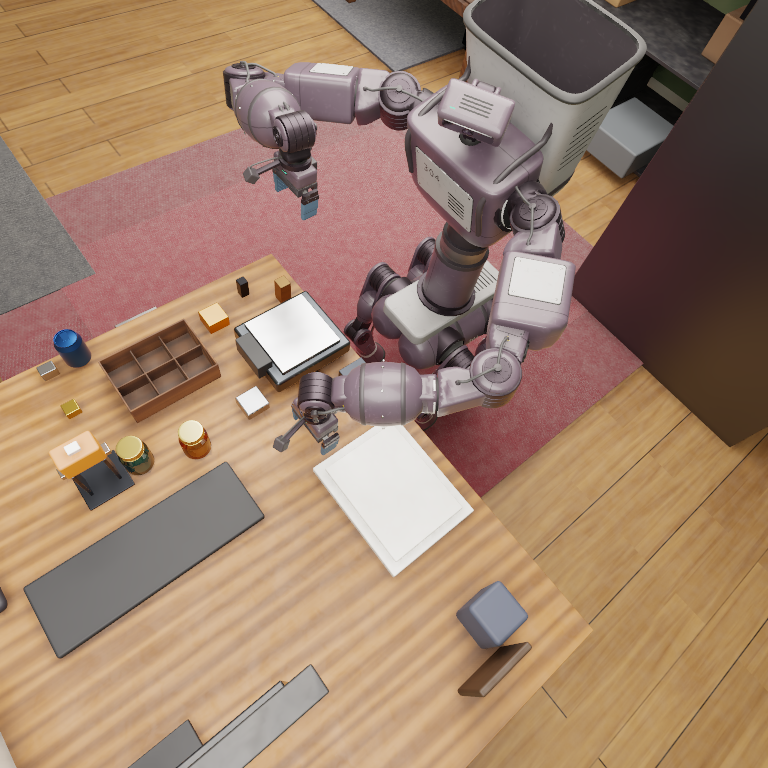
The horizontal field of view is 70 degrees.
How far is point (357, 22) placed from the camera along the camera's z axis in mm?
3528

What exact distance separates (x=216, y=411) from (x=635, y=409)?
186.3cm

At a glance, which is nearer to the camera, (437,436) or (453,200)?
(453,200)

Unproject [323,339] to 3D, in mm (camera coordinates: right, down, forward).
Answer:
(-149, -110, 1352)

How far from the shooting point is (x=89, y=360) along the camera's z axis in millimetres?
1316

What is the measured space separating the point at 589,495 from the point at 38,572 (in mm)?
1861

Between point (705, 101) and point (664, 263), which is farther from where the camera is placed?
point (664, 263)

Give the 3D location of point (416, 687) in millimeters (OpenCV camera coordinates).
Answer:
(64, 602, 1087)

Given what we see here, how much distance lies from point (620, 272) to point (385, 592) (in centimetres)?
181.9

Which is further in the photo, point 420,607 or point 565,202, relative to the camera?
point 565,202

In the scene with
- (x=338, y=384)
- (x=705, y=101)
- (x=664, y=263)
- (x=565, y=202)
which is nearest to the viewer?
(x=338, y=384)

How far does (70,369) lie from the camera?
131.4cm

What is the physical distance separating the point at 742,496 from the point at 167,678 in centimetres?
226.2

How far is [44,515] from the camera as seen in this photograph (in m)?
1.150

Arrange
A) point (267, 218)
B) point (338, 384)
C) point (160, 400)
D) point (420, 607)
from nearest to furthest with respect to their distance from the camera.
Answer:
point (338, 384)
point (420, 607)
point (160, 400)
point (267, 218)

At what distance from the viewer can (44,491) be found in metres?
1.173

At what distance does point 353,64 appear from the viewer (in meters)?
3.347

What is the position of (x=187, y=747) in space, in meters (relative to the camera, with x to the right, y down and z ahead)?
(-0.352, 0.652, 0.983)

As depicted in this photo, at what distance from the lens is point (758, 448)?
2394 mm

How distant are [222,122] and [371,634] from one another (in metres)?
2.778

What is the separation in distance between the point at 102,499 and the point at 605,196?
2940 millimetres

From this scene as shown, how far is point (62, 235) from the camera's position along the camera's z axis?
242.4 centimetres

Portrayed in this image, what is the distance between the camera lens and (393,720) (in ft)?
3.460
